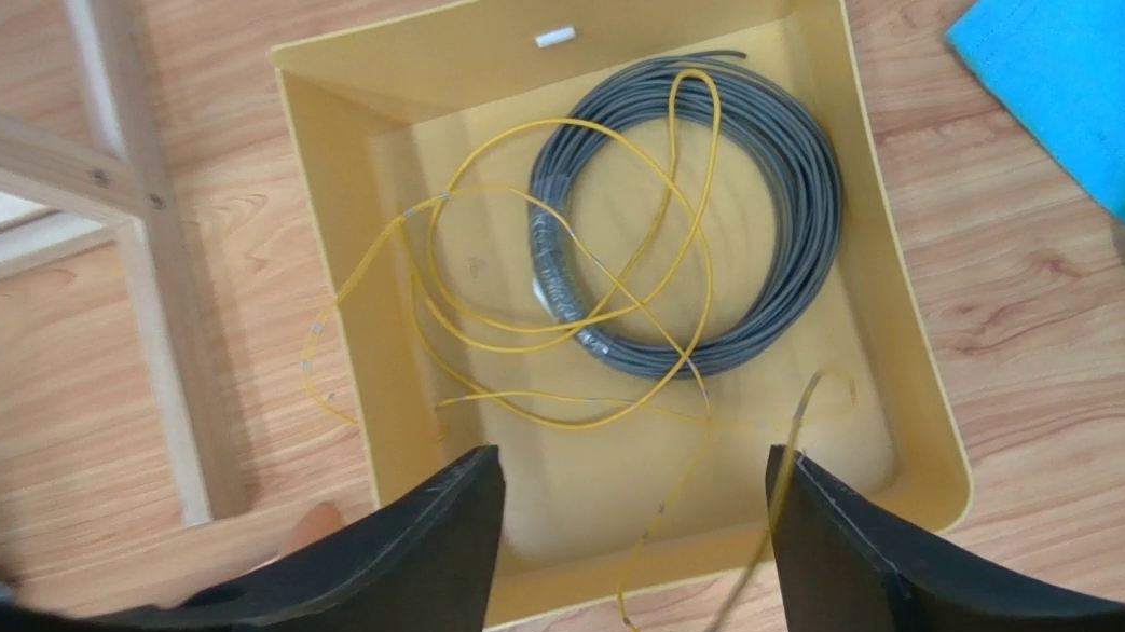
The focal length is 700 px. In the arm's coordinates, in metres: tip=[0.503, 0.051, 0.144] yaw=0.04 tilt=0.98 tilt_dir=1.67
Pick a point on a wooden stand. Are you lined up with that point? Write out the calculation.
Wooden stand: at (70, 197)
Spot straight below the gripper: (668, 458)
Offset right in the image ~ -0.208 m
Offset up in the image ~ 0.094 m
Image right, in the arm's axes = (cos(yaw), sin(yaw)) = (cos(0.04), sin(0.04)) = (0.999, 0.040)
Image up, in the arm's axes = (-sin(yaw), cos(yaw)) = (-0.040, 0.999)
Move = offset right * image right + offset up * image up = -0.208 * (0.999, 0.040) + 0.094 * (-0.040, 0.999) = (-0.212, 0.086) m
New position = tip + move = (0.503, 0.051) + (-0.212, 0.086) = (0.291, 0.137) m
Length of the move = sqrt((-0.212)**2 + 0.086**2) = 0.229 m
Lined up (within 0.02 m)? 0.229 >= 0.02, so no
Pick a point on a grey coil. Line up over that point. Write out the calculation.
Grey coil: at (770, 127)
Spot straight below the gripper: (668, 458)
Offset right in the image ~ 0.041 m
Offset up in the image ~ 0.122 m
Image right, in the arm's axes = (cos(yaw), sin(yaw)) = (cos(0.04), sin(0.04)) = (0.999, 0.040)
Image up, in the arm's axes = (-sin(yaw), cos(yaw)) = (-0.040, 0.999)
Move = offset right * image right + offset up * image up = 0.041 * (0.999, 0.040) + 0.122 * (-0.040, 0.999) = (0.036, 0.124) m
New position = tip + move = (0.503, 0.051) + (0.036, 0.124) = (0.539, 0.175) m
Length of the move = sqrt(0.036**2 + 0.124**2) = 0.129 m
Lined up before the move (within 0.02 m)? 0.129 >= 0.02, so no
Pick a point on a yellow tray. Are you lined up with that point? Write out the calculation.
Yellow tray: at (407, 87)
Spot straight below the gripper: (668, 458)
Offset right in the image ~ -0.093 m
Offset up in the image ~ 0.139 m
Image right, in the arm's axes = (cos(yaw), sin(yaw)) = (cos(0.04), sin(0.04)) = (0.999, 0.040)
Image up, in the arm's axes = (-sin(yaw), cos(yaw)) = (-0.040, 0.999)
Move = offset right * image right + offset up * image up = -0.093 * (0.999, 0.040) + 0.139 * (-0.040, 0.999) = (-0.098, 0.135) m
New position = tip + move = (0.503, 0.051) + (-0.098, 0.135) = (0.405, 0.186) m
Length of the move = sqrt((-0.098)**2 + 0.135**2) = 0.167 m
Lined up (within 0.02 m)? 0.167 >= 0.02, so no
